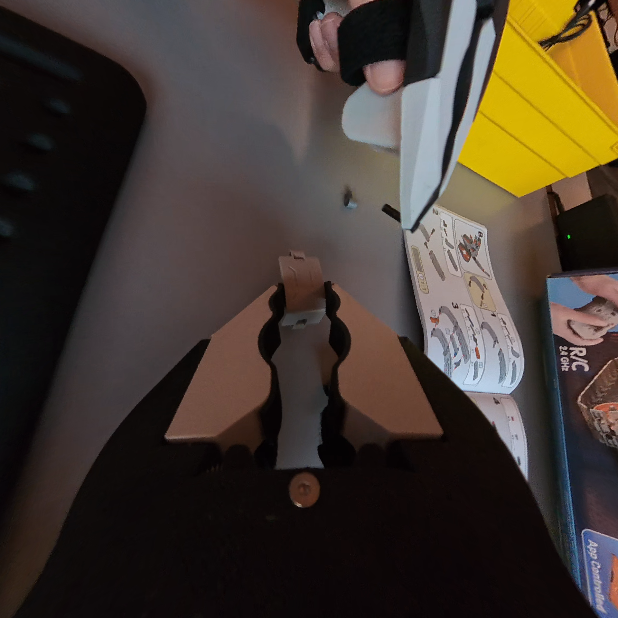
> Distance of the point at x=428, y=501 from the lens?
about 0.048 m
> Estimate the camera's range to the pin at pixel x=390, y=211.
about 0.175 m
> depth from camera for the yellow bin at pixel x=535, y=117
about 0.238 m
> So how far away from us is the point at x=374, y=113 in this picture?
about 0.137 m
